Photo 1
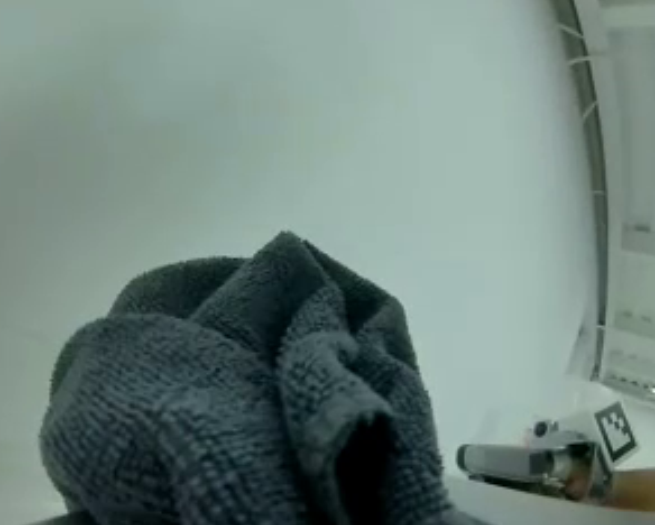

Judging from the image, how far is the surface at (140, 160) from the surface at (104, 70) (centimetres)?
They're about 10.0 cm apart.
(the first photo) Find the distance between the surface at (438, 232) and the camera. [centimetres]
That's 67.9 cm.
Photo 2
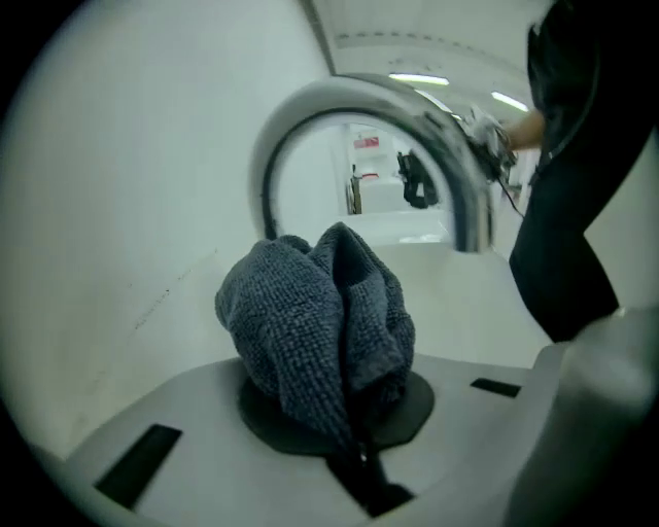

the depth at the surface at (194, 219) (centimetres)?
About 10.8 cm from the camera.
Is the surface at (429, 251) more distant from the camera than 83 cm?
No
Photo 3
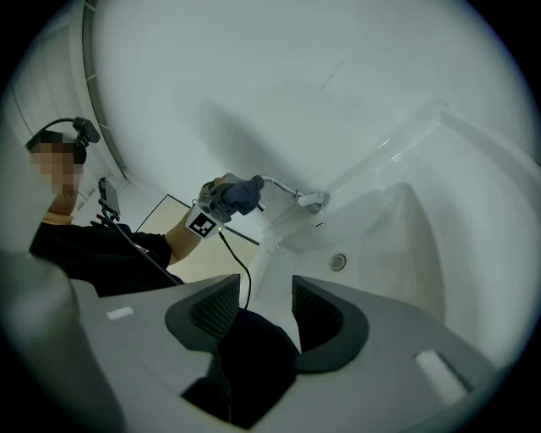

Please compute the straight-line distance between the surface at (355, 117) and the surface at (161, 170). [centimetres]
approx 120.8 cm
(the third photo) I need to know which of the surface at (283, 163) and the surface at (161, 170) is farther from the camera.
The surface at (161, 170), it's more distant.
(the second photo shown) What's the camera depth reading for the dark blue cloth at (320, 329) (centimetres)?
Roughly 5.9 cm.
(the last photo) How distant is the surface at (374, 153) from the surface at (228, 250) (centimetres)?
It comes to 116.3 cm.
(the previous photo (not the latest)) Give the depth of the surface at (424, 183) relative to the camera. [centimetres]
156.4 cm or so.
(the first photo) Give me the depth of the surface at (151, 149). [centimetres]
Around 32.9 cm.
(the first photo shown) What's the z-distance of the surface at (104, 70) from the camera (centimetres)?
That's 28.4 cm.
